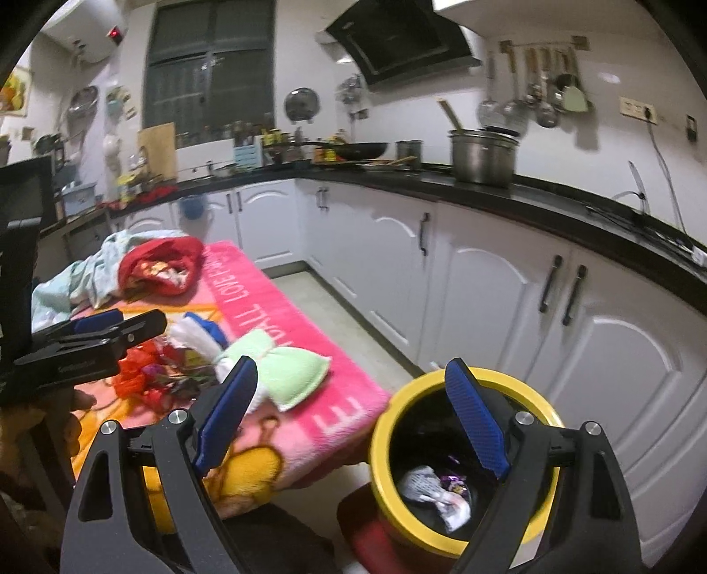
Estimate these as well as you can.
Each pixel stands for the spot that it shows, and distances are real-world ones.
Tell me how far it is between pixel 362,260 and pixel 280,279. 0.90 m
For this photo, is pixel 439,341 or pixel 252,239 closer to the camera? Pixel 439,341
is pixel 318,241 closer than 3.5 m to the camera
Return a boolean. True
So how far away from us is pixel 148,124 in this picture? 1.43 m
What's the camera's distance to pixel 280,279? 1.87 m
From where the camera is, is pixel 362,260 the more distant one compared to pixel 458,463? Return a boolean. True
